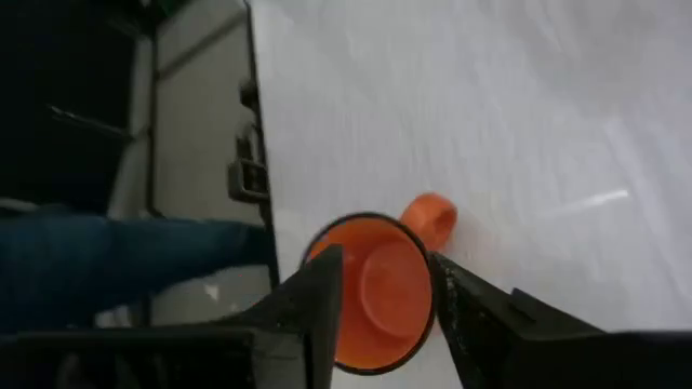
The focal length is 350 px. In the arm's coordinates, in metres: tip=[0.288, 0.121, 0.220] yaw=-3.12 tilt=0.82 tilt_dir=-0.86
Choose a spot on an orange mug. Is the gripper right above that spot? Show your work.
Orange mug: pixel (387, 307)
Spot straight below the gripper: (510, 273)
Offset right in the picture ≈ -0.104 m
Offset up in the picture ≈ -0.030 m
Picture right, in the arm's axes = (cos(yaw), sin(yaw)) = (cos(-3.12), sin(-3.12)) = (-1.000, -0.022)
Picture up, in the arm's axes = (-sin(yaw), cos(yaw)) = (0.022, -1.000)
Move = offset right × picture right + offset up × picture up = -0.104 × (-1.000, -0.022) + (-0.030) × (0.022, -1.000) = (0.103, 0.032) m
Target = tip + move = (0.288, 0.121) + (0.103, 0.032) = (0.391, 0.153) m
Distance to move = √(0.103² + 0.032²) = 0.108 m
Lined up (within 0.02 m)? 0.108 ≥ 0.02, so no
